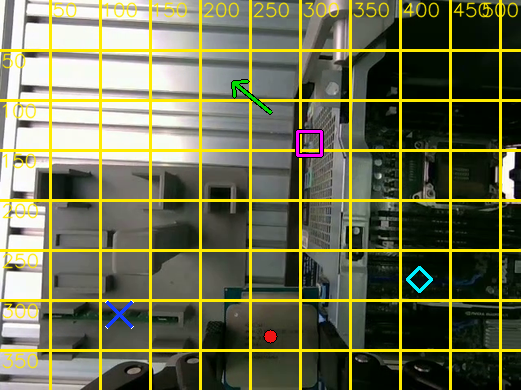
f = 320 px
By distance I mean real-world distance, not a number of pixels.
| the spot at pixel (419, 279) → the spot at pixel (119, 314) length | 311 mm |
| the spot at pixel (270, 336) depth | 142 mm |
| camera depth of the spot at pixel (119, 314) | 327 mm |
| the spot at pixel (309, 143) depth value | 322 mm |
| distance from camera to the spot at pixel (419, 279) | 331 mm |
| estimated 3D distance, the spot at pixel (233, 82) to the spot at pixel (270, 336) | 290 mm |
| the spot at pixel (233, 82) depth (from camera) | 358 mm |
